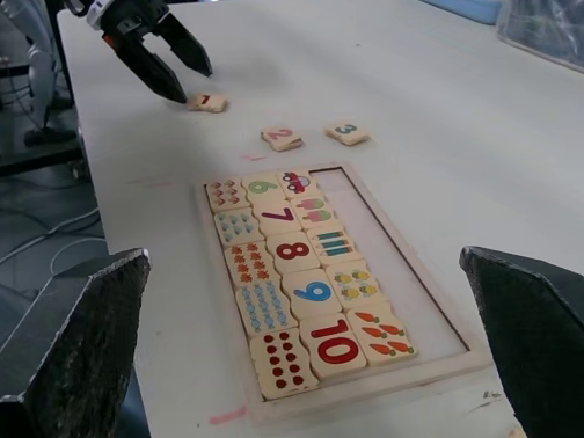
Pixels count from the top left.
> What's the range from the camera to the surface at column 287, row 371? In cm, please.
Around 22.5 cm.
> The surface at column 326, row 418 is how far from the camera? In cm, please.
Its depth is about 20.9 cm.
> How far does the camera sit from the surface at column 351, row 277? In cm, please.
Roughly 27.8 cm from the viewpoint.
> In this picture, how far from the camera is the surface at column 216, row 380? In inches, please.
8.7 in from the camera.
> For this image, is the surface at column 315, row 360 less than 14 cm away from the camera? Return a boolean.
False
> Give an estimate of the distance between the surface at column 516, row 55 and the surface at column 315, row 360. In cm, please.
The distance is about 57.8 cm.
